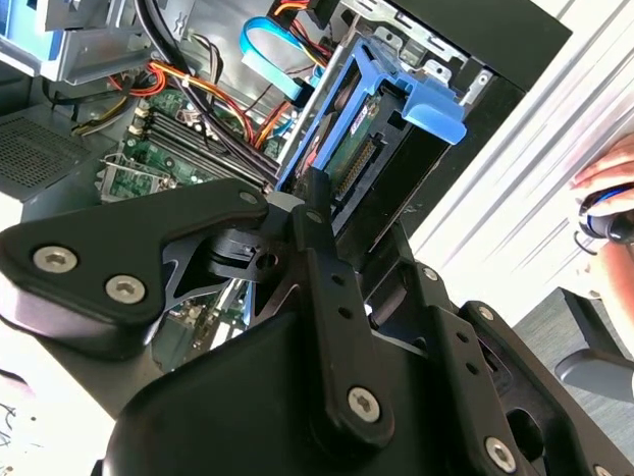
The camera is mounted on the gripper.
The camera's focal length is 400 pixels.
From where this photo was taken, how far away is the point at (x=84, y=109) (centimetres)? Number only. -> 41.1
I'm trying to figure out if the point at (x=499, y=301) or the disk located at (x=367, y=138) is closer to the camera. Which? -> disk located at (x=367, y=138)
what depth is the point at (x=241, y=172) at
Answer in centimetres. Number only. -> 42.5
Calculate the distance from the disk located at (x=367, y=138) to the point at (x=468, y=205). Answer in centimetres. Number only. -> 35.0
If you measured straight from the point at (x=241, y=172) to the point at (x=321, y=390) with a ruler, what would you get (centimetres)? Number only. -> 38.1
